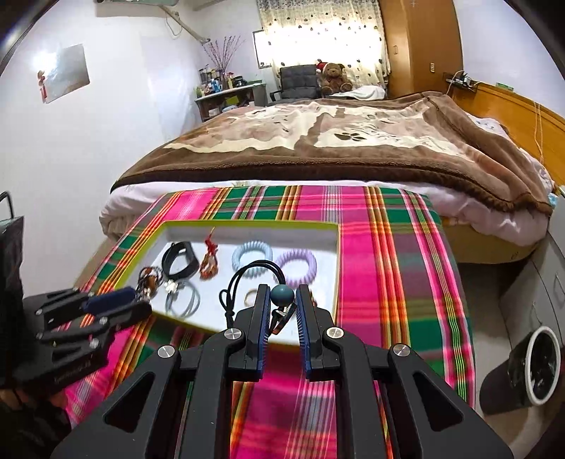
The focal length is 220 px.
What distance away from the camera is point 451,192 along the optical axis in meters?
0.39

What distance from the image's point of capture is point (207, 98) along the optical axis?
2.01m

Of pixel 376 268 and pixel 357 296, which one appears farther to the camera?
pixel 376 268

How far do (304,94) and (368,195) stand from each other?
2.13 m

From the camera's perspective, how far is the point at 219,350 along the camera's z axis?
6.8cm

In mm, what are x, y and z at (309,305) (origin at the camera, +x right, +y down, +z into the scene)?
(14, 32, 98)

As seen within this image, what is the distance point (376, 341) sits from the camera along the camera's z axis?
171mm

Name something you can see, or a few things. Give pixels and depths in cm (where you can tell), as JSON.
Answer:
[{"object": "blue tie", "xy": [253, 256]}, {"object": "cord", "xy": [244, 279]}, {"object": "teal ball", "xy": [281, 296], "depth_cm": 11.3}, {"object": "box", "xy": [247, 223], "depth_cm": 28.7}, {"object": "brown blanket", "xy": [353, 141]}, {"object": "brown bracelet", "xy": [148, 279]}]

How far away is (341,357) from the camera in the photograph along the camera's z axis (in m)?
0.07

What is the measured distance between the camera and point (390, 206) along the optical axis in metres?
0.31

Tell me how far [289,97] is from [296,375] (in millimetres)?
2452

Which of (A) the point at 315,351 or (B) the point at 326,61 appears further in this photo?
(B) the point at 326,61

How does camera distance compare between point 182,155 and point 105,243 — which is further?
point 105,243

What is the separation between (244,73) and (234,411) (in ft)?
9.45

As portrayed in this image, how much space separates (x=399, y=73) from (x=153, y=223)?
2284mm

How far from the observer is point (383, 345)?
167mm

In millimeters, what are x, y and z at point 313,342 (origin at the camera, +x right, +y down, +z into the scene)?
(12, 39, 73)

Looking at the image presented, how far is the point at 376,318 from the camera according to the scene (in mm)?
189
